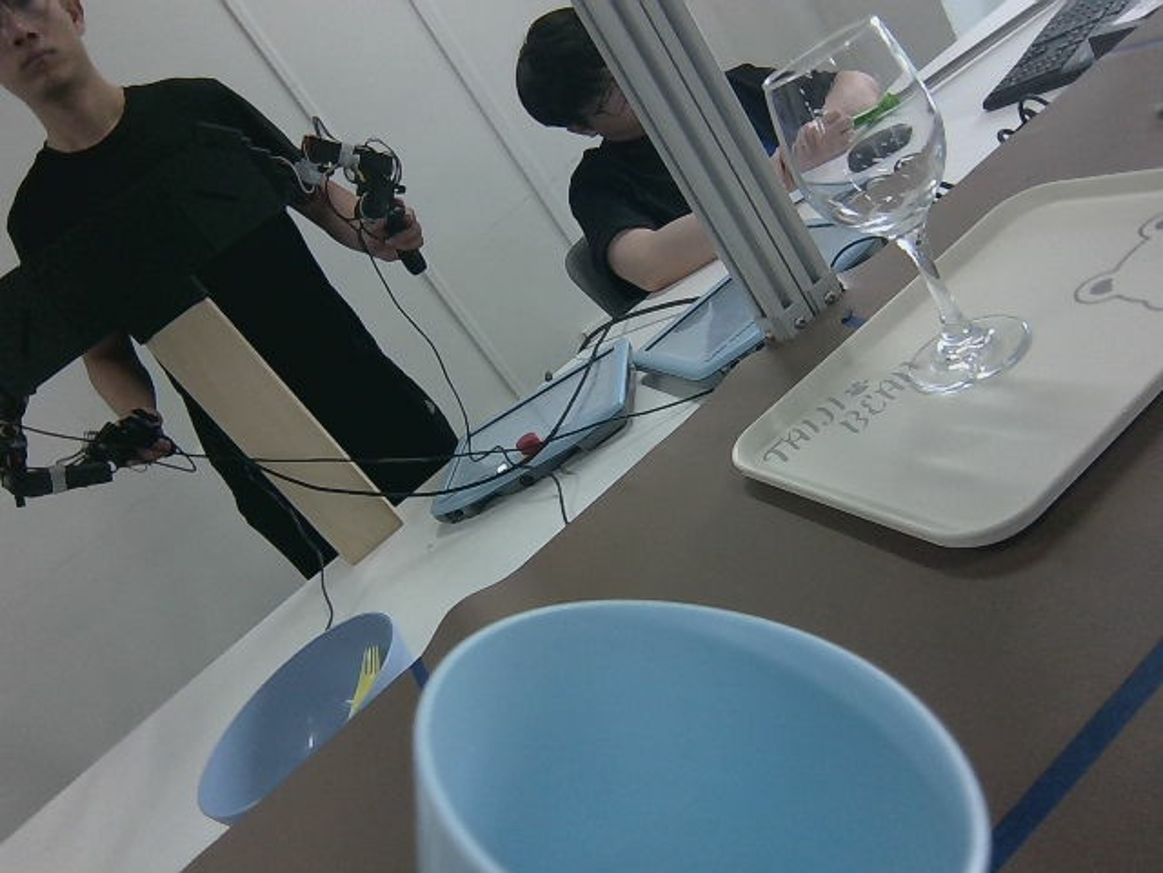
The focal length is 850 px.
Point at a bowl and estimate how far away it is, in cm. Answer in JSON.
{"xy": [604, 735], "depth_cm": 17.4}
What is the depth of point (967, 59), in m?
1.357
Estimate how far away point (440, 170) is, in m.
2.408
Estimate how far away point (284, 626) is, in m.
1.139
